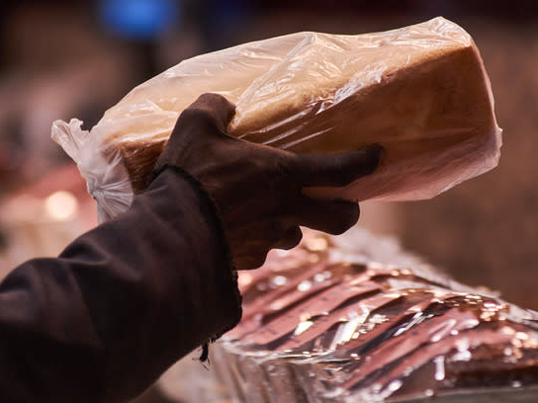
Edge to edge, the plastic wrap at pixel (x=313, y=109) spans 10.7 cm.
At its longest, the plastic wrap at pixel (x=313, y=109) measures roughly 29.0 cm.
